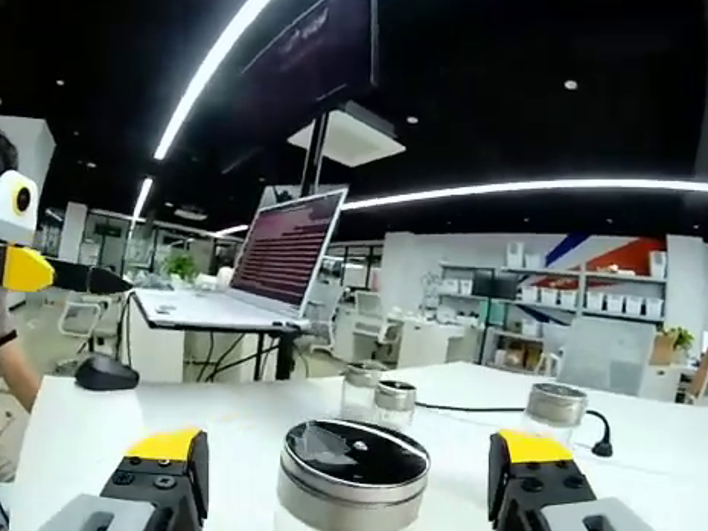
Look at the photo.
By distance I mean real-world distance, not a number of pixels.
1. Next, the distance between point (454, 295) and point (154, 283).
approximately 440.5 centimetres
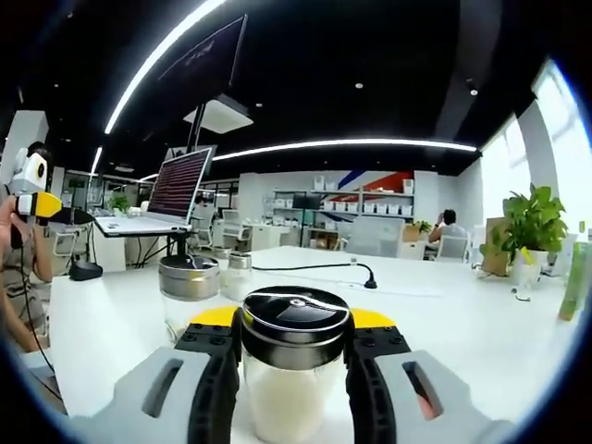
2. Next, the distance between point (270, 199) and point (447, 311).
approximately 526.5 centimetres
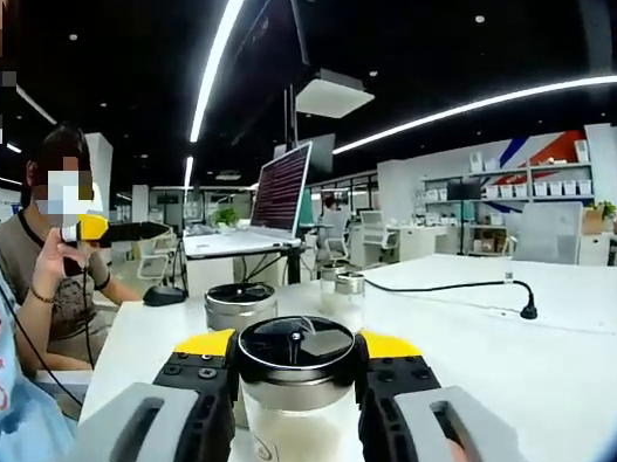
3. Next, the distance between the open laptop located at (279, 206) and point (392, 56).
approximately 268.8 centimetres
